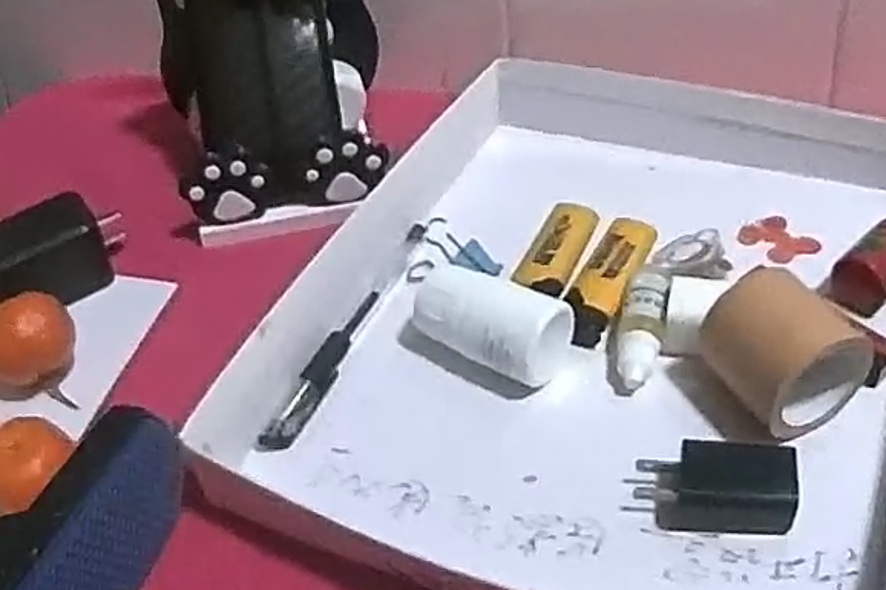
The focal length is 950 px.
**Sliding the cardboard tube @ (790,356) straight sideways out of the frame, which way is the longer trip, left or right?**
left

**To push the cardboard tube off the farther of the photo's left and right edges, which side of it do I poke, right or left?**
right

